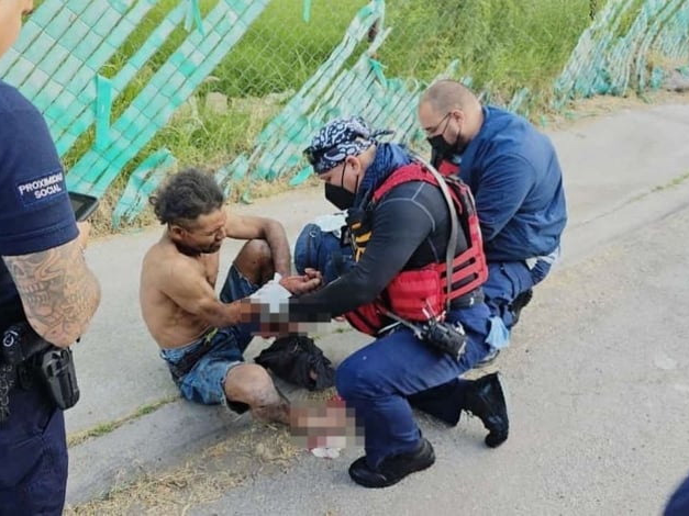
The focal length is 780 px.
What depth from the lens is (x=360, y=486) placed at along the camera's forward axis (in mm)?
2853

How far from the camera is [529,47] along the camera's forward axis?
6549 mm

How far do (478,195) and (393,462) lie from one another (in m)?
1.23

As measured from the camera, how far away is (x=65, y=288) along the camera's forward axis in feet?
5.18

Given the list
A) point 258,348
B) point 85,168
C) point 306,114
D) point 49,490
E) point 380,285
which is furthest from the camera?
point 306,114

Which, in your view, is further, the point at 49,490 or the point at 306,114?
the point at 306,114

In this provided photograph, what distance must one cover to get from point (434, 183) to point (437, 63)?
11.0 ft

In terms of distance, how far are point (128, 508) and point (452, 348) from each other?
1.27 metres

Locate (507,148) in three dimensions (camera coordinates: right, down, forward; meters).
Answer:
(0.70, -0.47, 3.38)

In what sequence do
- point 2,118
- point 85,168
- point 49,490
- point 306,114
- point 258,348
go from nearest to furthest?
point 2,118
point 49,490
point 258,348
point 85,168
point 306,114

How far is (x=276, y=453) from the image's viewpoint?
3.00m

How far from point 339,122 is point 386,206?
41 centimetres

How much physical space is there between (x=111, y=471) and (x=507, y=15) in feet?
16.0

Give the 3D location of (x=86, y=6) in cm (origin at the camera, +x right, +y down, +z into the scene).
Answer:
(-130, -127, 390)

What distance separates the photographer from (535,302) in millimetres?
4150

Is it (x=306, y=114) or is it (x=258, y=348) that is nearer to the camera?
(x=258, y=348)

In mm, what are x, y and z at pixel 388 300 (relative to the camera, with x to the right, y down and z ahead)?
(165, 159, 2930)

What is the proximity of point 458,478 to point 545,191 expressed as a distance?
135cm

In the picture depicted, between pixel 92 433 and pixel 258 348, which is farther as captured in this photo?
pixel 258 348

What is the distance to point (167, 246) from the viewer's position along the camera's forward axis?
2901 millimetres

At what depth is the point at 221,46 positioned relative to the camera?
14.6 feet

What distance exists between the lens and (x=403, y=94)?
18.4ft

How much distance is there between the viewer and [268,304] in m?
2.96
